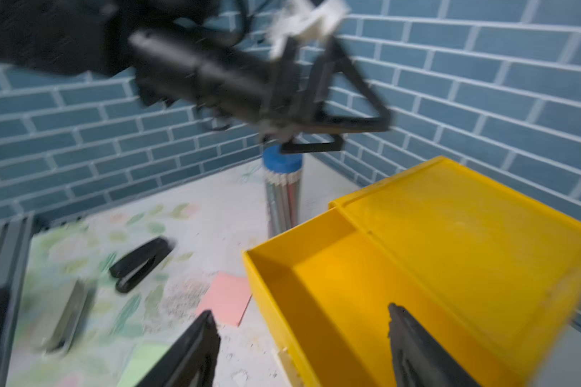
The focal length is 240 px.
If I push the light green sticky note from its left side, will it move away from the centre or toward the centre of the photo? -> toward the centre
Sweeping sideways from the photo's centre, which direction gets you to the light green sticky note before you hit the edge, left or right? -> left
